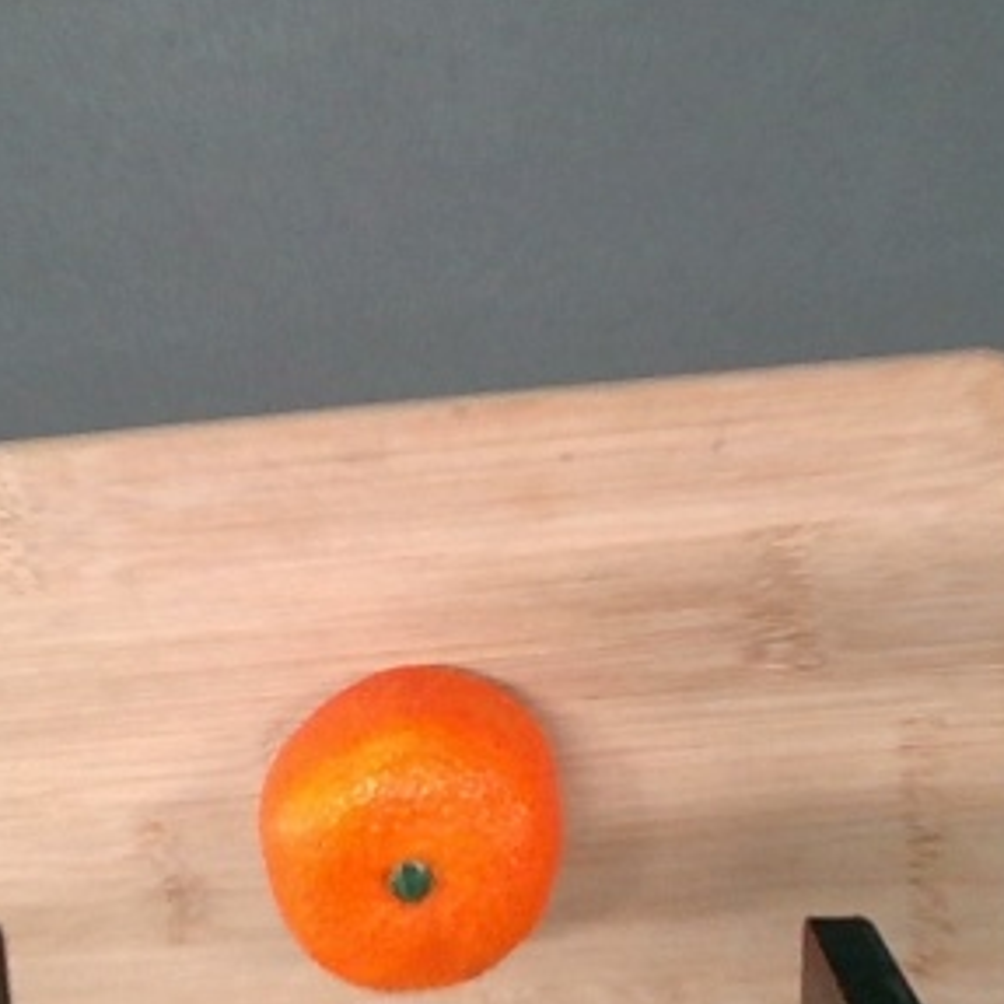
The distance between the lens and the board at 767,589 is 32 centimetres.
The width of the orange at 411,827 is 7 centimetres.
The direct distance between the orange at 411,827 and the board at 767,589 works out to 10 centimetres.
